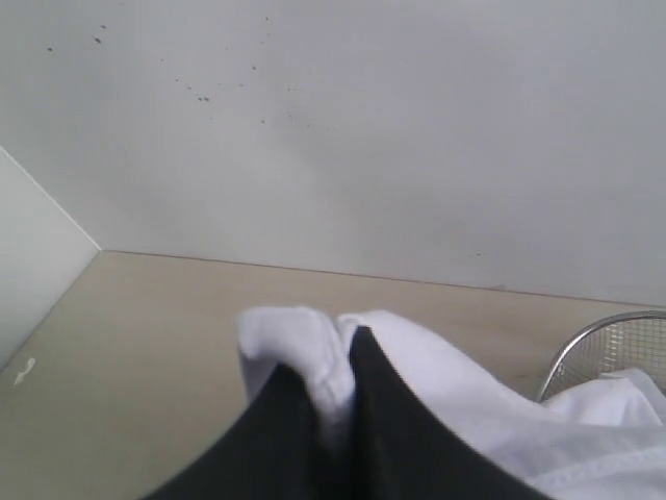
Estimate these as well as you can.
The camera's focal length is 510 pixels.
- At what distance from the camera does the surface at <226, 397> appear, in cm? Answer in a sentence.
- The distance from the camera to the surface at <226, 397> is 70.8 cm.
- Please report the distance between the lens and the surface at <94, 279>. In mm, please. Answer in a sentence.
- The surface at <94, 279> lies at roughly 1048 mm from the camera.
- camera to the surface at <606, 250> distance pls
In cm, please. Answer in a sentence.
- The surface at <606, 250> has a depth from the camera of 53.4 cm.
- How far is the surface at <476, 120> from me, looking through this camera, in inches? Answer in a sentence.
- From where the picture was taken, the surface at <476, 120> is about 18.8 in away.
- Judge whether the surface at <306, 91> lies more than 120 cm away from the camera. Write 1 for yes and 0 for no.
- 0
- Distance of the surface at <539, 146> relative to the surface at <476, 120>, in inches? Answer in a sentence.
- The actual distance between the surface at <476, 120> and the surface at <539, 146> is close to 2.4 in.
